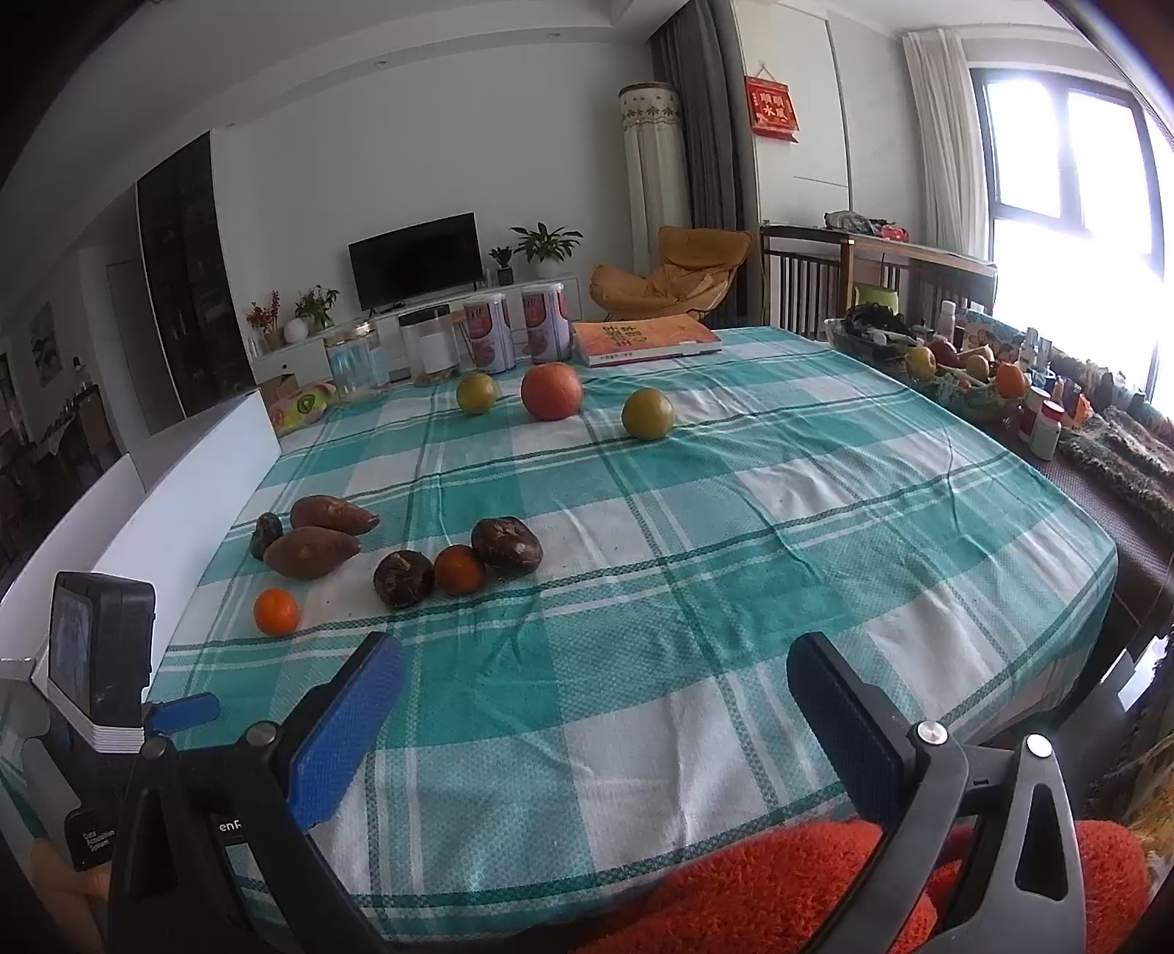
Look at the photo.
Any idea how wide the yellow fruit @ [650, 415] is, in centimetres? Roughly is fine.
About 5 cm.
What's the length of the vector from the yellow fruit @ [650, 415] to the dark brown fruit @ [405, 577], in centimetres? Roughly is fine.
About 25 cm.
